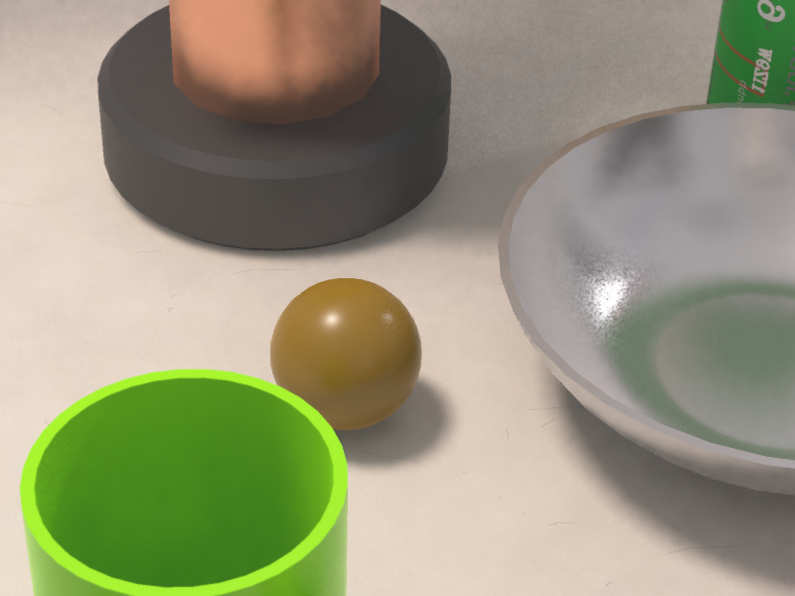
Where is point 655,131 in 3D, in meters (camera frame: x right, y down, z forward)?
(0.081, -0.052, 0.590)

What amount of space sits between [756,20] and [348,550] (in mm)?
229

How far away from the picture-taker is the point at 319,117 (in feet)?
1.959

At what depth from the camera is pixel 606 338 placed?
55.9cm

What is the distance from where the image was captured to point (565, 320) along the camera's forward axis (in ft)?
1.810

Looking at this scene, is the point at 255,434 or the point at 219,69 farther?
the point at 219,69

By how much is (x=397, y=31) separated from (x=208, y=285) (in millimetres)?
118

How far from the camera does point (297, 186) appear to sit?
58.0cm

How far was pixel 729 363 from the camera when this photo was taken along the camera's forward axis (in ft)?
1.828

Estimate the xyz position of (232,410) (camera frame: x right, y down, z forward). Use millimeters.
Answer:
(-37, 25, 423)

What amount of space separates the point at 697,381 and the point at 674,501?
4.7 centimetres

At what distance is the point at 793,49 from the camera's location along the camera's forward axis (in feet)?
1.976

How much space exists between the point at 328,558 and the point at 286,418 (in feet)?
0.133

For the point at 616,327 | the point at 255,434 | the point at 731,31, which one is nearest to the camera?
the point at 255,434

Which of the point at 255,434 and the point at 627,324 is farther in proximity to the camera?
the point at 627,324

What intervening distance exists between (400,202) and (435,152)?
0.022m

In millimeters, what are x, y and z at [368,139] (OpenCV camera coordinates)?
(-9, -50, 588)

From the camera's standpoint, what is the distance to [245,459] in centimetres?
43.2

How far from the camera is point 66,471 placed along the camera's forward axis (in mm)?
412

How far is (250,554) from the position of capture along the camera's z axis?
0.451 metres

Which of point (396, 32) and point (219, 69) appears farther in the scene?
point (396, 32)

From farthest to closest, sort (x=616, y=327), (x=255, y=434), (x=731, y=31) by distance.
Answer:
(x=731, y=31)
(x=616, y=327)
(x=255, y=434)

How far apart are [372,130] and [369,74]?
0.96 inches
